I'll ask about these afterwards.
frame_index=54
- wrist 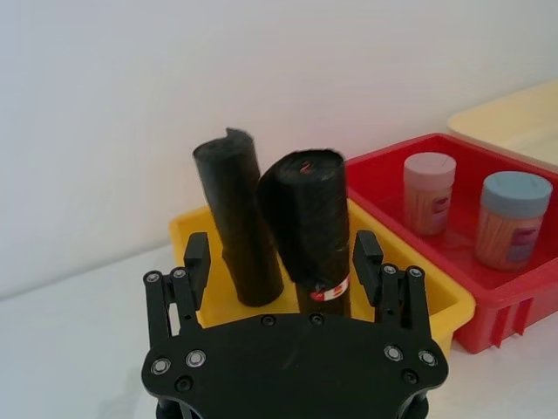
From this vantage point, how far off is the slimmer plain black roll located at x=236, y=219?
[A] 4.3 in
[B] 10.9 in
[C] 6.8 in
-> [B]
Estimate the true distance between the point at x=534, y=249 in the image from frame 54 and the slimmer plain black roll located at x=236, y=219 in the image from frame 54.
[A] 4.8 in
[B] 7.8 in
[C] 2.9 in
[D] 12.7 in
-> [D]
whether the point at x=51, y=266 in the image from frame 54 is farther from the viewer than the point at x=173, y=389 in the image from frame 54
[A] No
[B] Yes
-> [B]
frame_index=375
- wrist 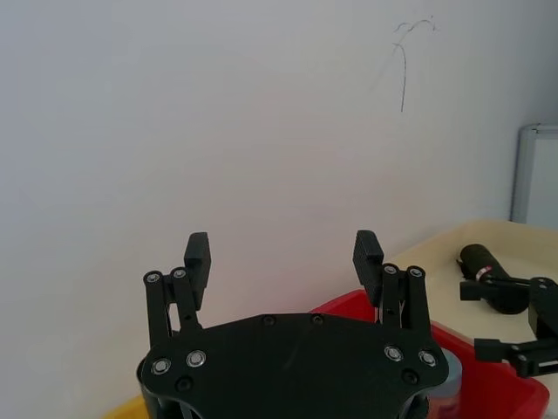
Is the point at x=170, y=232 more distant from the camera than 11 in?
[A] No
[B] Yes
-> [B]
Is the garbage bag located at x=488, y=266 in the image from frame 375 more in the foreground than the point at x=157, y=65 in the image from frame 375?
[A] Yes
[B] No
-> [B]
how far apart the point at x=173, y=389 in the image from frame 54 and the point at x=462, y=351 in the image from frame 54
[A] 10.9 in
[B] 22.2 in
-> [A]
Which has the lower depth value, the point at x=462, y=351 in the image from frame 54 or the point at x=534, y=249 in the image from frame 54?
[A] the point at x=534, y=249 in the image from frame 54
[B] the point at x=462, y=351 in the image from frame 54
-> [B]
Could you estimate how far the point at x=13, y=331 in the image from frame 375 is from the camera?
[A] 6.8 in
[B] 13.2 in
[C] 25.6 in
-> [B]
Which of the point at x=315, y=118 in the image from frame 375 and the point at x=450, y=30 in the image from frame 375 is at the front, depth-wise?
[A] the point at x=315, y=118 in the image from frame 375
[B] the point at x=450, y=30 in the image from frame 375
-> [A]
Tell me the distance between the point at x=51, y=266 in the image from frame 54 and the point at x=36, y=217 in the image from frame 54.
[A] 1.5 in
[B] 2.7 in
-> [B]
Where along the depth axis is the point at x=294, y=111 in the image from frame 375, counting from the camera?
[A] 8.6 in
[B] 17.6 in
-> [B]
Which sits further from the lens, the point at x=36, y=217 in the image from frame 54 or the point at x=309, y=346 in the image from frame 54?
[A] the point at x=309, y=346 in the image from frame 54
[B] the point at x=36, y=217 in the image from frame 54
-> [B]
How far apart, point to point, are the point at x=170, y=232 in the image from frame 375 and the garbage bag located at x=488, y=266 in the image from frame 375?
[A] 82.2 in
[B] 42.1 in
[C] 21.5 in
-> [C]
